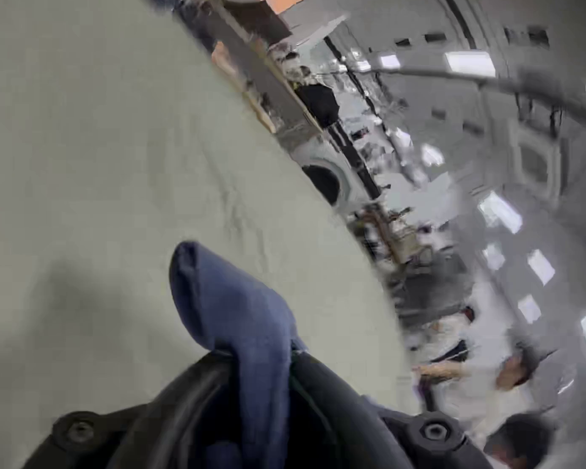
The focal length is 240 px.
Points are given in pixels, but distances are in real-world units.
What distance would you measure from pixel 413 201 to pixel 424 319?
6.172 m

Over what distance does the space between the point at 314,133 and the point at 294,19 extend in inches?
205.75

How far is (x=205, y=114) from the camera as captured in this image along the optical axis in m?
0.414

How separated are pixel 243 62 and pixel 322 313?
116.4 cm

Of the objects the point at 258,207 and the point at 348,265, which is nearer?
the point at 258,207

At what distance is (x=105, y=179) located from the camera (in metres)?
0.163

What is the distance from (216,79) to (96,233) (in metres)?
0.712

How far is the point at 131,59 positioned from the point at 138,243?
325mm

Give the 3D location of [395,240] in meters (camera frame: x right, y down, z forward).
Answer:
(0.814, 0.051, 1.821)

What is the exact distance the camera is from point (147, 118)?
0.809 ft

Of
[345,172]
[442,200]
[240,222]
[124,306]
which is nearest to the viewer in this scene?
[124,306]

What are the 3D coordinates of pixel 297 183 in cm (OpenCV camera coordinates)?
(1.7, -17.6, 81.9)

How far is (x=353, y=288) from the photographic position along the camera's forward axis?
75.5 centimetres

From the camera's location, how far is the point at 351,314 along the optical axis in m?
0.600

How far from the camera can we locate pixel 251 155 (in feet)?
1.776

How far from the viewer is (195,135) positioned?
33.9cm

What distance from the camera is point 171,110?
307 millimetres

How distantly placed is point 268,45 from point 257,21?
159 mm

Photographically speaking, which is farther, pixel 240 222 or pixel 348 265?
pixel 348 265

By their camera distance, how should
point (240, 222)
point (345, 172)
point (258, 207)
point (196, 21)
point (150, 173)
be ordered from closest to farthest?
point (150, 173), point (240, 222), point (258, 207), point (196, 21), point (345, 172)

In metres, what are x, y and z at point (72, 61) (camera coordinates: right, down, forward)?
(-0.244, -0.203, 0.144)

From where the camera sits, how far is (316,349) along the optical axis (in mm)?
351

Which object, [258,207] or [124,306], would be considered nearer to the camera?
[124,306]
